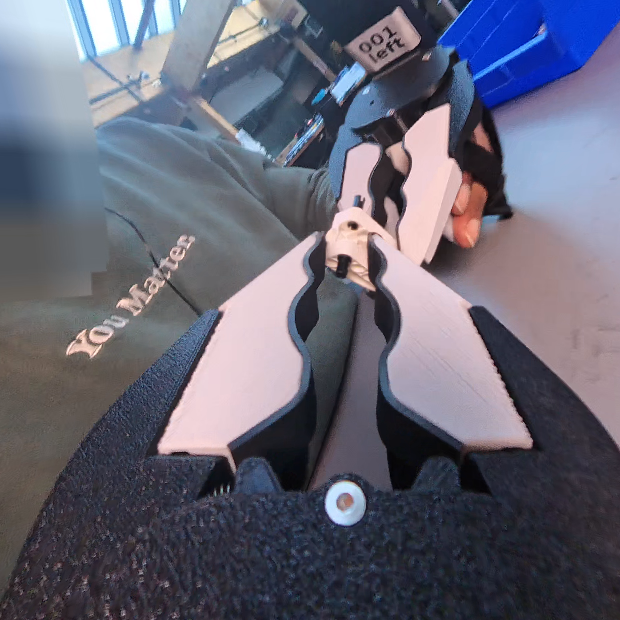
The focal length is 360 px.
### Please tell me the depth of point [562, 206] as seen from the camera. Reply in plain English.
The depth is 21.4 centimetres.

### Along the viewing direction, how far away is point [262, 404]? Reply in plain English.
7.4 centimetres.

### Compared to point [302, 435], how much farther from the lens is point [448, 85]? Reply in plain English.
10.0 centimetres.

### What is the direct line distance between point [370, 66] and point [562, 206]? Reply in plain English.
Around 15.7 centimetres.

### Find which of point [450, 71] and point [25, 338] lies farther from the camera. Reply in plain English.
The more distant is point [25, 338].

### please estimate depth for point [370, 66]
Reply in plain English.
It's about 21.7 centimetres away.

